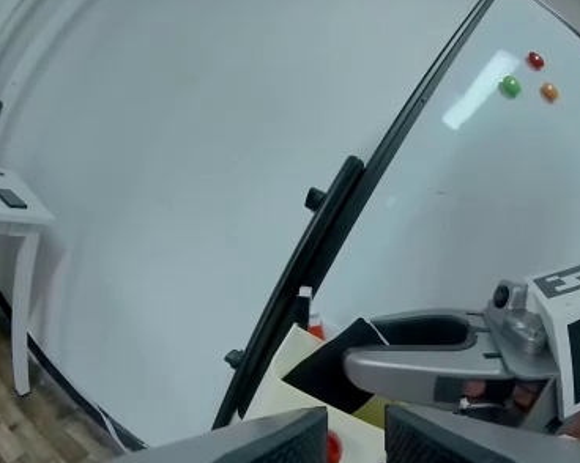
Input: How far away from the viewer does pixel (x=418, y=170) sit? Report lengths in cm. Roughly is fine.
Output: It's about 24 cm away.
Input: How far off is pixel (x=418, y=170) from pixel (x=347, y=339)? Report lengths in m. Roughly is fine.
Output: Roughly 0.20 m in a straight line.
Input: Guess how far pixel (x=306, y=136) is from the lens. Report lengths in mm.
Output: Its depth is about 276 mm.
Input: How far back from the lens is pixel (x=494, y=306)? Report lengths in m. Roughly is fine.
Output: Depth: 0.13 m.
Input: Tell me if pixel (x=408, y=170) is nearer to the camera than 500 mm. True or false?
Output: true
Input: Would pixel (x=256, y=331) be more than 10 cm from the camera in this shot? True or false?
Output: true
